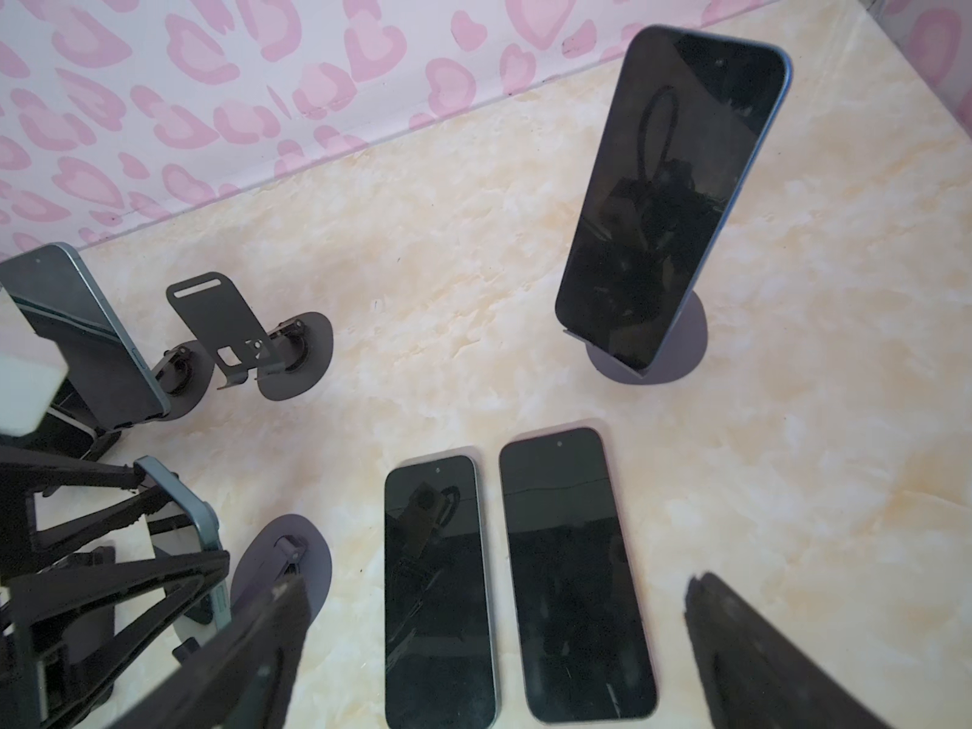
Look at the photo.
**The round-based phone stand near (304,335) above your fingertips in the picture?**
Yes.

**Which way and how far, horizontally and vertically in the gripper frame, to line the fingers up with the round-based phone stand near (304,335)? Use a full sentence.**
To center the round-based phone stand near (304,335) on the tool axis, the gripper moves 17.5 centimetres left and 6.3 centimetres down.

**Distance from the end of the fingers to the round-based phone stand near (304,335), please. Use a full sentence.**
Distance from the claw tips to the round-based phone stand near (304,335) is estimated at 35.2 centimetres.

